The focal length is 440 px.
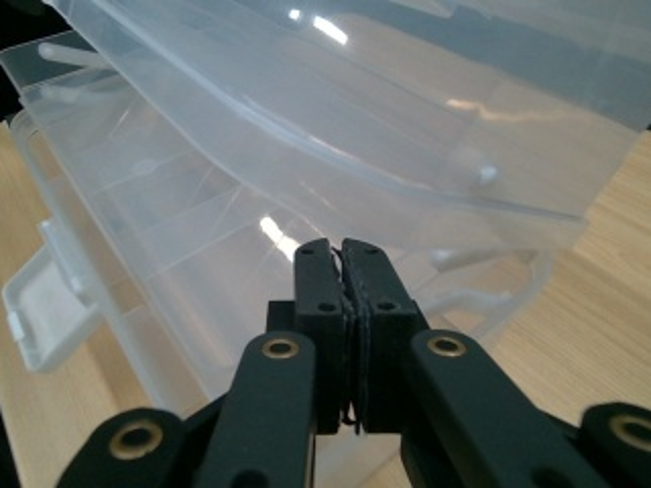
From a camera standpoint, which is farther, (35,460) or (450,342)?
(35,460)

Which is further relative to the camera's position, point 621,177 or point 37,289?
point 621,177

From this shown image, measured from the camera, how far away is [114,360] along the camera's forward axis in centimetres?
28.2

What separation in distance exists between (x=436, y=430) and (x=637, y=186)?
0.44 m

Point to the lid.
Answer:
[397, 112]

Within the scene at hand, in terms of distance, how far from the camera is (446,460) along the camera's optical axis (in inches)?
2.54

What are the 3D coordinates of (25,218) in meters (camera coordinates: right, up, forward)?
(-0.268, 0.023, 0.376)

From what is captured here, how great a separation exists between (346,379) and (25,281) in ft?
0.77

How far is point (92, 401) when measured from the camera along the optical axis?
0.859 feet

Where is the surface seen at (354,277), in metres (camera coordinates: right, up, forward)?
(0.006, -0.007, 0.090)

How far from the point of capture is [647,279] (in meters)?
0.33

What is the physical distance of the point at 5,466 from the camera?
0.26 meters

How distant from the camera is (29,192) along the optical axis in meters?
0.40

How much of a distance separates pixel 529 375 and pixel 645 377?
6.9 centimetres

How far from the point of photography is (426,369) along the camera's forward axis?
0.210ft

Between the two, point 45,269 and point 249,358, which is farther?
point 45,269

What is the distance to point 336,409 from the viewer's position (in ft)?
0.25

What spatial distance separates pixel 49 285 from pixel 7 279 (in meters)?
0.14
